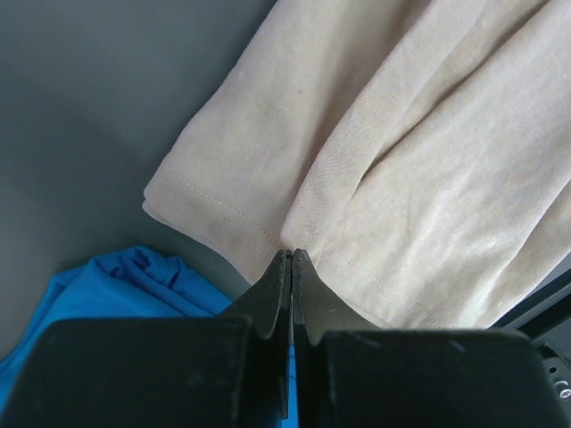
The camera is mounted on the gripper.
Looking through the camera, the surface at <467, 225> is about 19.0 cm away.
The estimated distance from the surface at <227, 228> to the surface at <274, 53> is 8.2 cm.
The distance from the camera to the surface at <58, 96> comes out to 14.7 cm.
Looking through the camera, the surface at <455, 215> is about 18.8 cm away.
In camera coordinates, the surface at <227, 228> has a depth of 17.2 cm.
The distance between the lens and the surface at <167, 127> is 15.7 cm.
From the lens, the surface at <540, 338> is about 24.6 cm away.
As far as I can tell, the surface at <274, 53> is 14.2 cm from the camera.
